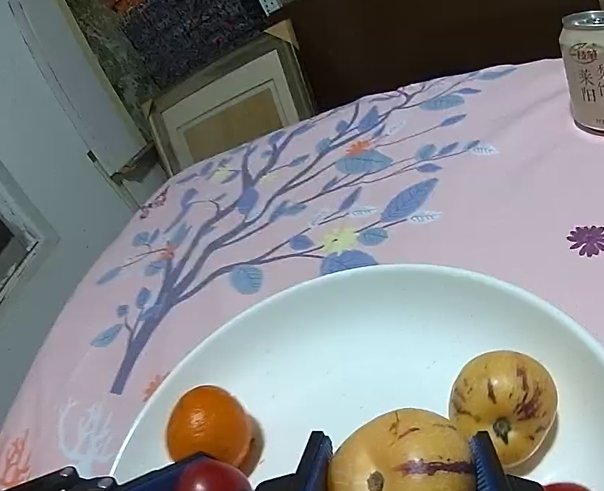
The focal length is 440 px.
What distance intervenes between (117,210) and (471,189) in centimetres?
146.3

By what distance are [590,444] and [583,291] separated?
9.4 cm

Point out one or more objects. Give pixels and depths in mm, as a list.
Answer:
- yellow purple-streaked fruit [402, 482]: 92 mm
- tomato [209, 486]: 137 mm
- plate [398, 332]: 207 mm

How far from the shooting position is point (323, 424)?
198 mm

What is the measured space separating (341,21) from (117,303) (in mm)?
1028

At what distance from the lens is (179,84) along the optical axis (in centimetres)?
144.6

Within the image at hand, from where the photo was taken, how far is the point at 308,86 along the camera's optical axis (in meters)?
1.280

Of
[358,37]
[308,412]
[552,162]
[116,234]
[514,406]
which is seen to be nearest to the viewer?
[514,406]

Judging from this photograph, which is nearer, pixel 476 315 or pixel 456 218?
pixel 476 315

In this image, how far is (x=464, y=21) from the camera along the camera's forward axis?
1008mm

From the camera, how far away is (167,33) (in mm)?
1463

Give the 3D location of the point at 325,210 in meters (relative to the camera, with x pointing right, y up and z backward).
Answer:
(0.019, 0.029, -0.368)

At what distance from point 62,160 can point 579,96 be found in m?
1.499

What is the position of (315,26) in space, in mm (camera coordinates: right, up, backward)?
(8, 644, -1185)

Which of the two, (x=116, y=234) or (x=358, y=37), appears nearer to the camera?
(x=358, y=37)

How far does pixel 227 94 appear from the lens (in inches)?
54.01

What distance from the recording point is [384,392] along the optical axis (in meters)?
0.194

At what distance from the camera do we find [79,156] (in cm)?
139.8
